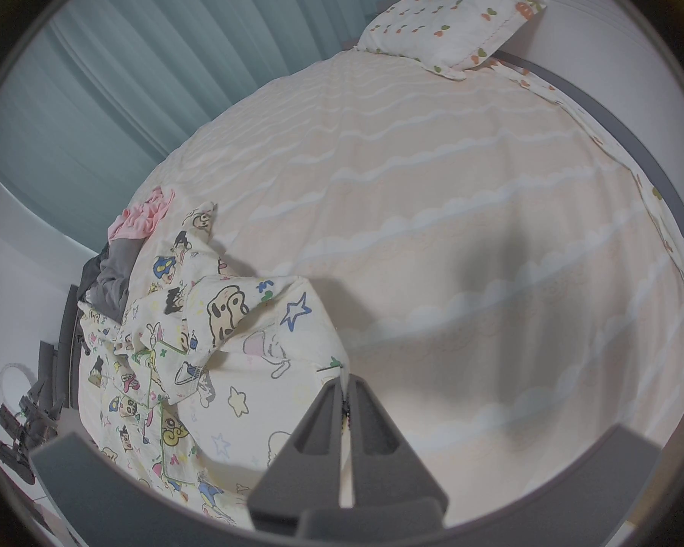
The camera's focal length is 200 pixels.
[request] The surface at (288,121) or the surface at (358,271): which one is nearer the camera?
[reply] the surface at (358,271)
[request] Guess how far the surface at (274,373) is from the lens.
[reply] 12 cm
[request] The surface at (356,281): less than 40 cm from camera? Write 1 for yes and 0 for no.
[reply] 1
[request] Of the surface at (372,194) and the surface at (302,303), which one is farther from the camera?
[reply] the surface at (372,194)
